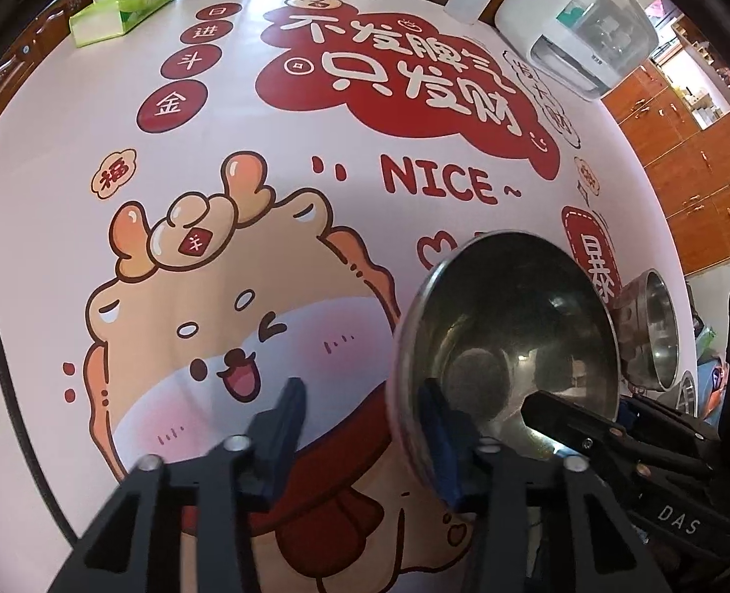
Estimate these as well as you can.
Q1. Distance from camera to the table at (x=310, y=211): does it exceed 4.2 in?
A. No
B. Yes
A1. B

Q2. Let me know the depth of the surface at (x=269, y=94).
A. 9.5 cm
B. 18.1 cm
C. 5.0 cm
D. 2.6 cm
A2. B

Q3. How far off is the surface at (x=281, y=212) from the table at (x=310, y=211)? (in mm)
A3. 16 mm

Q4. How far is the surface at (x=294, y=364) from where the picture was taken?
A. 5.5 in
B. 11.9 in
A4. A

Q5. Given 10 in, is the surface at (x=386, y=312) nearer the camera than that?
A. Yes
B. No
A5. A

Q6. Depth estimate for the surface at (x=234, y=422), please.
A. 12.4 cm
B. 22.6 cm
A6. A

